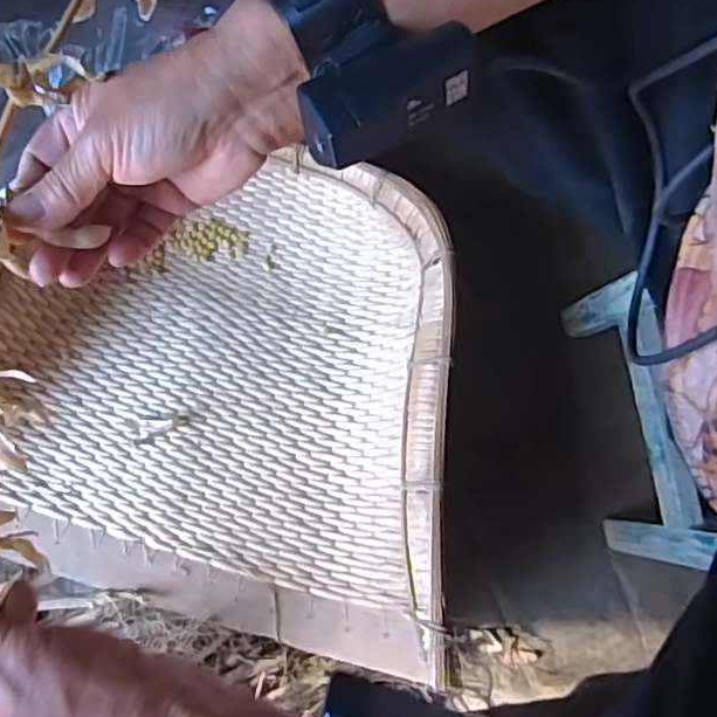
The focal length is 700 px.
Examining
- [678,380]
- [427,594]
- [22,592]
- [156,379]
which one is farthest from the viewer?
[156,379]

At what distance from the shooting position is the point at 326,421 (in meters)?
0.65

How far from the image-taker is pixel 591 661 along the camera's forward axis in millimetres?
721

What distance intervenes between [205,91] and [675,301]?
0.25 m

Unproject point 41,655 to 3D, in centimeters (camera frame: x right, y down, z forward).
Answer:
(-10.1, 9.4, 21.3)

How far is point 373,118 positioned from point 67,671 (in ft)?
0.71

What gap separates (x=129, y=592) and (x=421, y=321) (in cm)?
33.1

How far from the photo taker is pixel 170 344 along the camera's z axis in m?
0.66

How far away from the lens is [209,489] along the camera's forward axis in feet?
2.00

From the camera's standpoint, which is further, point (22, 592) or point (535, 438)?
point (535, 438)

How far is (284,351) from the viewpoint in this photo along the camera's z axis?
676mm

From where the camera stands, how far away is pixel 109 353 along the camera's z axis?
651mm

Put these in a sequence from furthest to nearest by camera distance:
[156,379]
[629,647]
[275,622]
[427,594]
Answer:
1. [629,647]
2. [156,379]
3. [275,622]
4. [427,594]

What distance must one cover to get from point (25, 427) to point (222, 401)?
185 mm

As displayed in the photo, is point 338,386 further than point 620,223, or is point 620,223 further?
point 338,386

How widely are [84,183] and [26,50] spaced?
15.15 inches

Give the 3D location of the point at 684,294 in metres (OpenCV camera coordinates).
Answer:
(0.152, -0.032, 0.367)

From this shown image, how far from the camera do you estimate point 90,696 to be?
21.1cm

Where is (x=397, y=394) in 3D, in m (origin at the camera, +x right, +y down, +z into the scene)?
(0.028, 0.030, 0.617)

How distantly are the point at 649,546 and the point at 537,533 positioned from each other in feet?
0.33

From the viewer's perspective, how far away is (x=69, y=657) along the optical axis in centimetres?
21.7

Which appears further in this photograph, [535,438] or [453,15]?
[535,438]

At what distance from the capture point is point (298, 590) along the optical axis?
585 millimetres
